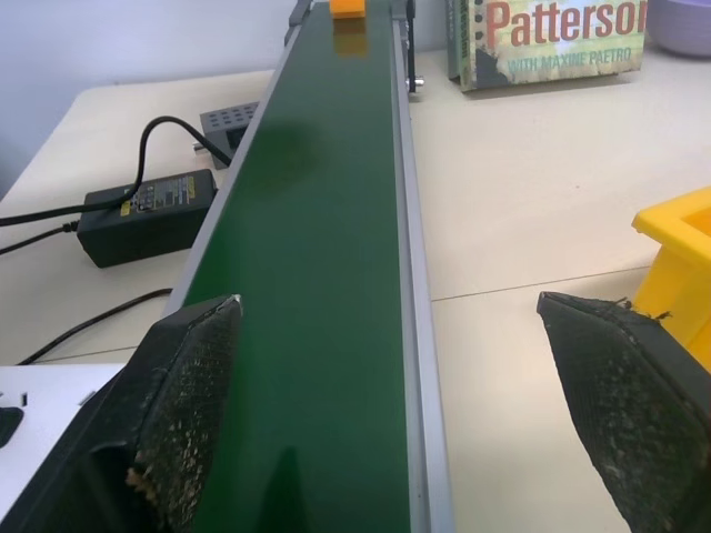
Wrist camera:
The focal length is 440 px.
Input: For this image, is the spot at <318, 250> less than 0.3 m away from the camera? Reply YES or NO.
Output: YES
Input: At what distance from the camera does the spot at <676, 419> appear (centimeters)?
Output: The depth is 6.1 cm.
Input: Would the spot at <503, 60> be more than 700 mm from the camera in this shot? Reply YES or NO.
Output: NO
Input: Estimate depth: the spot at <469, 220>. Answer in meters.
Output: Looks like 0.297 m.
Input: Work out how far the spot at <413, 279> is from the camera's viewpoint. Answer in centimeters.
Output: About 16.1 cm.
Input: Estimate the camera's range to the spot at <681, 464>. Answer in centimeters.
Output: Roughly 6.0 cm from the viewpoint.
